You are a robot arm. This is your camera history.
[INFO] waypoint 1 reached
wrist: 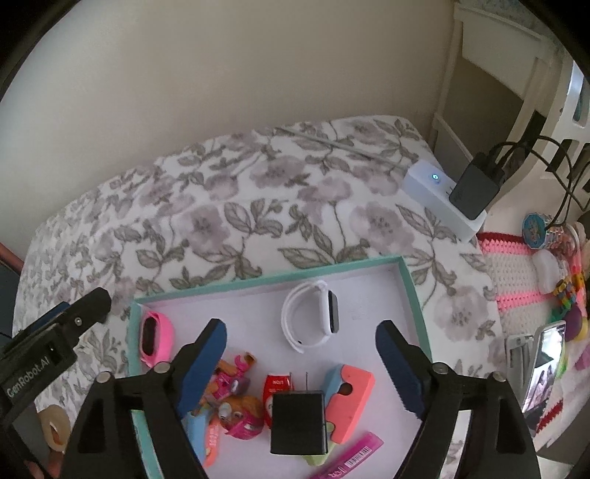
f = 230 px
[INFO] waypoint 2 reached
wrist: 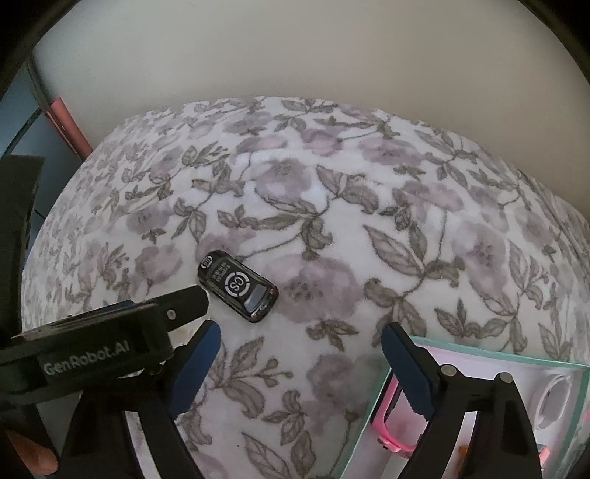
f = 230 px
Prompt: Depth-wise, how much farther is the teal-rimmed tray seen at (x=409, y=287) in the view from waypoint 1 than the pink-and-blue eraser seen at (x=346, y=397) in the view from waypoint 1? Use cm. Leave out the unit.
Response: 3.1

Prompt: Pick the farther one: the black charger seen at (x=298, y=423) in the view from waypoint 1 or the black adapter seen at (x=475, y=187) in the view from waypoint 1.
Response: black adapter

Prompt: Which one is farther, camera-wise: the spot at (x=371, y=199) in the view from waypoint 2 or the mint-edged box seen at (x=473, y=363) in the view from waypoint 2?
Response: spot at (x=371, y=199) in the view from waypoint 2

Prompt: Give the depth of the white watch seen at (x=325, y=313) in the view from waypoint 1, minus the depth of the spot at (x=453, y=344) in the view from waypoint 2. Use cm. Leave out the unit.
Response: 6.5

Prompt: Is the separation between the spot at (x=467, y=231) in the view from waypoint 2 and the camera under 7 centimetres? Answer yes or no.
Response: no

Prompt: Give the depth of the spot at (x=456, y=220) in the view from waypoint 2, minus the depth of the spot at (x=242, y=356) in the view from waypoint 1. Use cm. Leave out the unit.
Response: -3.1

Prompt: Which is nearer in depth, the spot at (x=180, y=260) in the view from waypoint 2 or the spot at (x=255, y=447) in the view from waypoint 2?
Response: spot at (x=255, y=447) in the view from waypoint 2

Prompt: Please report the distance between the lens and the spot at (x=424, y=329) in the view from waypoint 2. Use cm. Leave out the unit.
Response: 14.6

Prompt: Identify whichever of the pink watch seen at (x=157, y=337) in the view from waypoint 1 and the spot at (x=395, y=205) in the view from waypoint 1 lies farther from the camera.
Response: spot at (x=395, y=205) in the view from waypoint 1

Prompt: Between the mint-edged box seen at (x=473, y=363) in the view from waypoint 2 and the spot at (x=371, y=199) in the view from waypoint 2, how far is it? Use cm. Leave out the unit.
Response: 16.6

